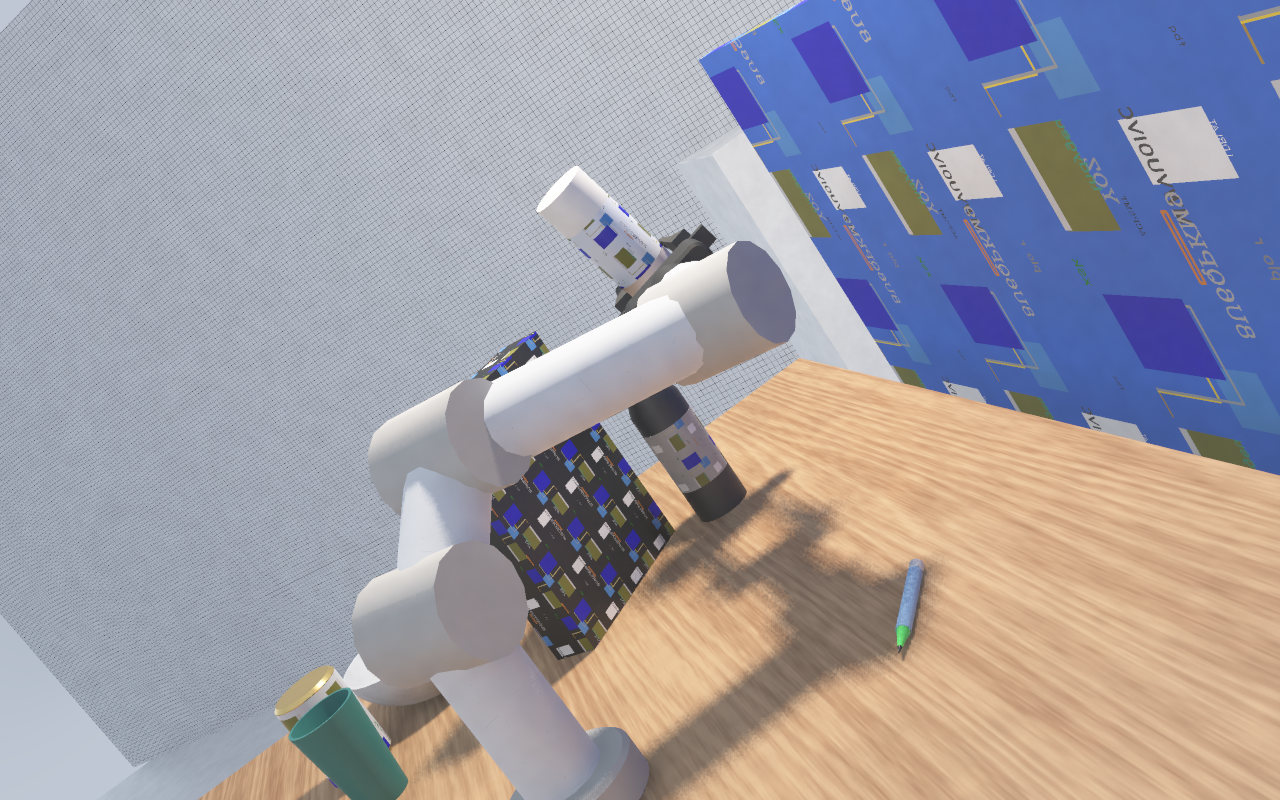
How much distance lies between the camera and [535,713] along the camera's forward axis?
0.923 metres

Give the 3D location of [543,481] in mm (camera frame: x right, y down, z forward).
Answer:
(-97, 82, 1269)

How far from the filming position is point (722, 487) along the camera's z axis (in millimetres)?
1346

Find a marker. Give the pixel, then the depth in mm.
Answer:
[909,602], 936 mm

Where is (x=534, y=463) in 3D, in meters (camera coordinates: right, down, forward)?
(-0.106, 0.064, 1.268)

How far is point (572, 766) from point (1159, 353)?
0.599 meters

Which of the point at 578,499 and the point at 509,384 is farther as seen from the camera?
the point at 578,499

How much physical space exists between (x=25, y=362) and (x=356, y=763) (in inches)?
159.86

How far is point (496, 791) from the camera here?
109.9 cm

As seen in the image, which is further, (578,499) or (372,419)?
(372,419)

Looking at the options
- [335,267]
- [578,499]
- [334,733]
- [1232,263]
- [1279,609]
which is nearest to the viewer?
[1279,609]

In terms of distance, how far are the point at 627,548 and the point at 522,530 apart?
0.148 meters

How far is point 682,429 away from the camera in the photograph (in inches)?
52.29

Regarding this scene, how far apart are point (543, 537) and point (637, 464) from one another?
108.49 inches

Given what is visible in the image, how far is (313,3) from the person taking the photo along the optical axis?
362.7 centimetres

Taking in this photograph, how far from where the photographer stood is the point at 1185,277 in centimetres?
96.8

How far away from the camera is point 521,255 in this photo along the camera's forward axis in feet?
12.416

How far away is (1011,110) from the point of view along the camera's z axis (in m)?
1.036
